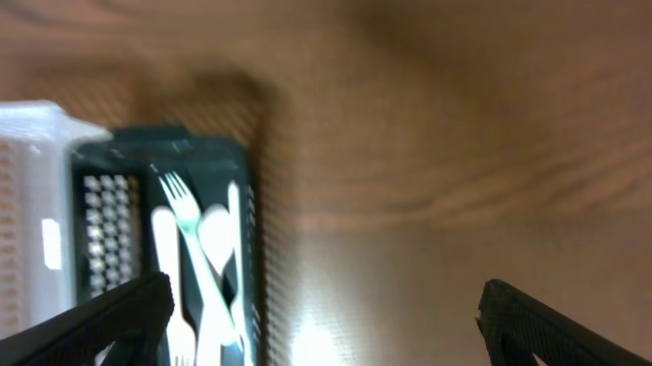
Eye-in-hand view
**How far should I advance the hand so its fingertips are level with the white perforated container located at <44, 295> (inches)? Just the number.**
7

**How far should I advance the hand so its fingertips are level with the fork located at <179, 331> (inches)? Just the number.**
6

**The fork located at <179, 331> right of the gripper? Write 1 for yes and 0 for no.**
0

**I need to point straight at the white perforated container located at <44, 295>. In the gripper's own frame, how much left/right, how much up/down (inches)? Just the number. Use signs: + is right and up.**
-11, -6

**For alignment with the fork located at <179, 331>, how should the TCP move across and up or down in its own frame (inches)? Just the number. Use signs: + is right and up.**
-5, -7

